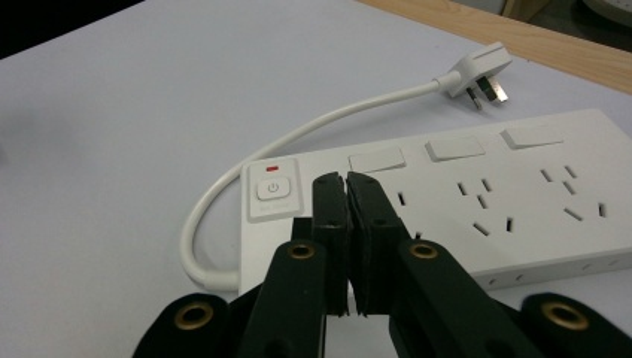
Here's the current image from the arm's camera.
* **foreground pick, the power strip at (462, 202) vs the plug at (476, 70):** power strip
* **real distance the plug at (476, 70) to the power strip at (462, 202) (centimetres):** 10.2
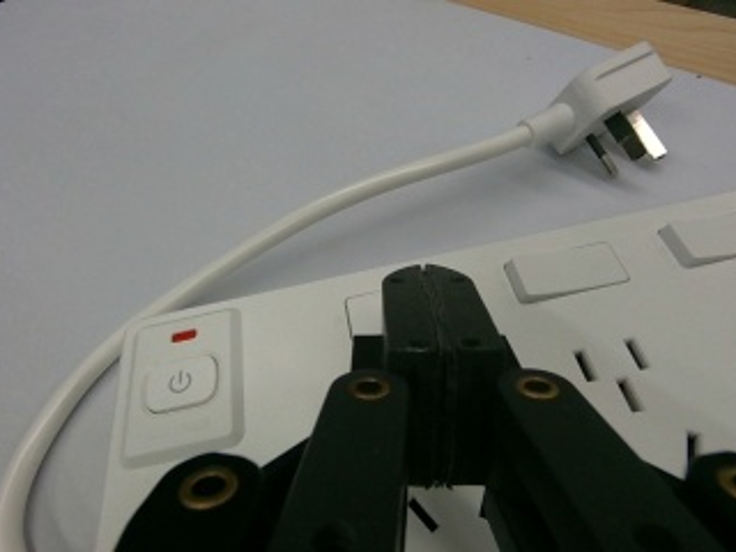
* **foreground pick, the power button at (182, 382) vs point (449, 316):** point (449, 316)
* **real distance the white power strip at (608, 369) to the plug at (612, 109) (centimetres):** 9.5
